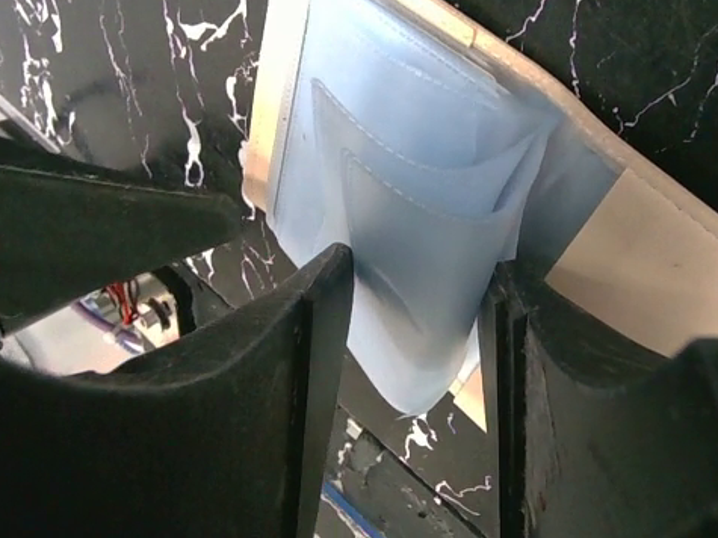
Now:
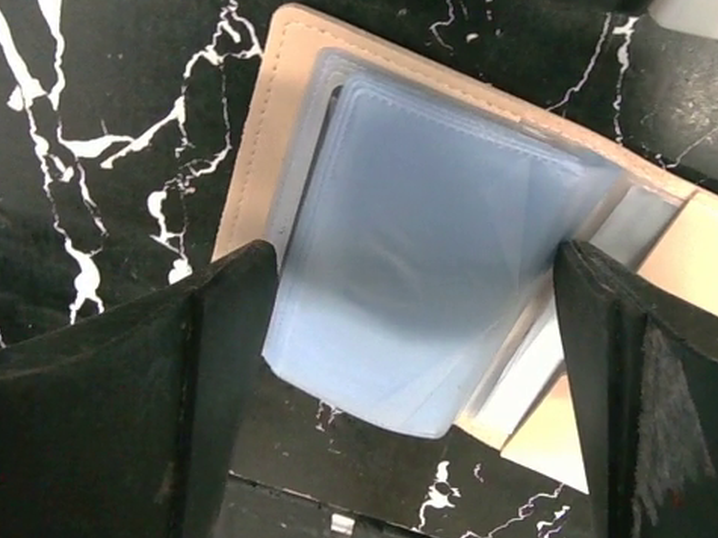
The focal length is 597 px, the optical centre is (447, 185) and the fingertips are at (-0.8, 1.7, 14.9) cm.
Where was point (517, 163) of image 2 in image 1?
[451, 86]
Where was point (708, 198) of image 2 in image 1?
[647, 170]
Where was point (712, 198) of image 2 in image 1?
[654, 172]
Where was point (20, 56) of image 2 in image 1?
out of view
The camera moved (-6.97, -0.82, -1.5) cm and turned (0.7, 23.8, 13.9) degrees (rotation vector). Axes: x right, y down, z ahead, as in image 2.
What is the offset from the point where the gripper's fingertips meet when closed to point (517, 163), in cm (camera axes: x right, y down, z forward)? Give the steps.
In image 1: (451, 86)
Lens distortion: small
With the camera's turn undone = (451, 86) rotated by (-0.7, -23.8, -13.9) degrees = (165, 119)
Parallax in x = 165 − 517 = -352 px
Pixels from centre = 165 − 447 = -282 px
Depth = (focal length × move right − pixels from centre × move ahead) / parallax = (597 × (-6.97) − (-282) × (-1.5)) / (-352) = (-4161.09 − 423) / (-352) = -4584.09 / (-352) = 13.0 cm
Right of the camera = (x − centre x) × depth / focal length = (517 − 447) × 13.0 / 597 = 1.5 cm
Down from the camera = (y − centre y) × depth / focal length = (163 − 185) × 13.0 / 597 = -0.5 cm
From the fingertips = (right, down, depth) − fingertips = (1.5, -0.5, 13.0) − (-0.8, 1.7, 14.9) = (2.3, -2.2, -1.9) cm
Between the fingers? no
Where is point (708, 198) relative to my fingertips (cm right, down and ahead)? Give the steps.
In image 1: (647, 170)
Lens distortion: small
With the camera's turn undone = (647, 170) rotated by (-0.7, -23.8, -13.9) degrees = (386, 162)
Parallax in x = 386 − 708 = -322 px
Pixels from centre = 386 − 447 = -61 px
Depth = (focal length × move right − pixels from centre × move ahead) / parallax = (597 × (-6.97) − (-61) × (-1.5)) / (-322) = (-4161.09 − 91.5) / (-322) = -4252.59 / (-322) = 13.2 cm
Right of the camera = (x − centre x) × depth / focal length = (708 − 447) × 13.2 / 597 = 5.8 cm
Down from the camera = (y − centre y) × depth / focal length = (198 − 185) × 13.2 / 597 = 0.3 cm
From the fingertips = (right, down, depth) − fingertips = (5.8, 0.3, 13.2) − (-0.8, 1.7, 14.9) = (6.6, -1.4, -1.7) cm
Between the fingers? no
